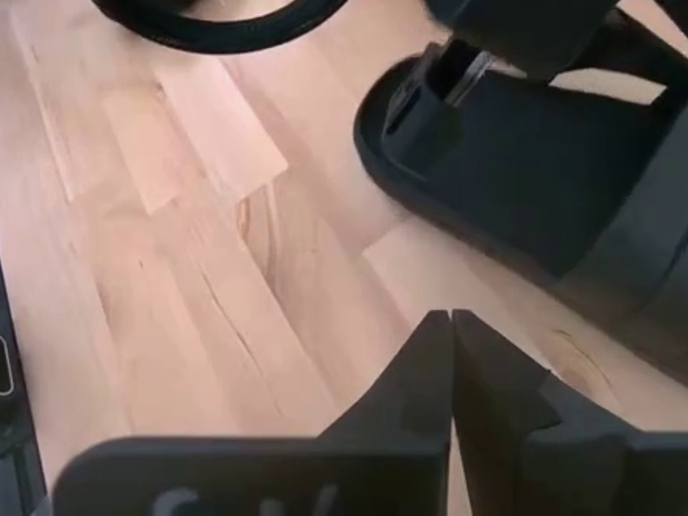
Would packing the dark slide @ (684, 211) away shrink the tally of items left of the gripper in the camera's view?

no

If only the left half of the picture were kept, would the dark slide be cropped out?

yes

